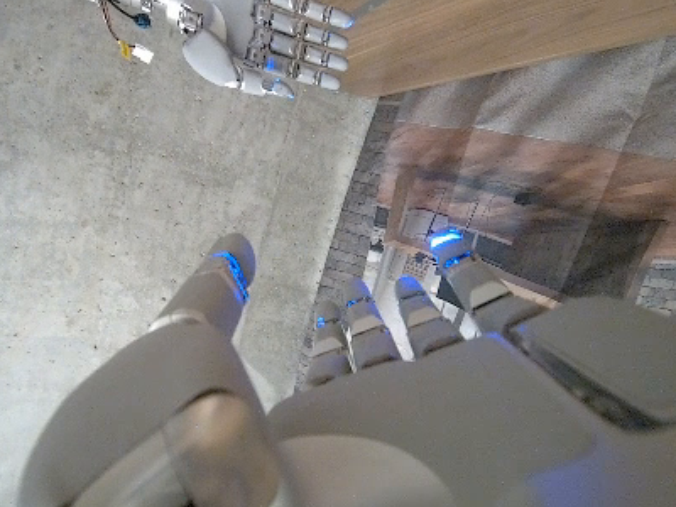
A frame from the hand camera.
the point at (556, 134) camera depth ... 610 mm
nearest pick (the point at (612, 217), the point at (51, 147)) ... The point at (612, 217)
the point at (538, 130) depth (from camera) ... 632 mm
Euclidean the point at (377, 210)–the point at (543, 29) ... 438 mm
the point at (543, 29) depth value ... 545 mm
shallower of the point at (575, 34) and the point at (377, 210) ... The point at (575, 34)
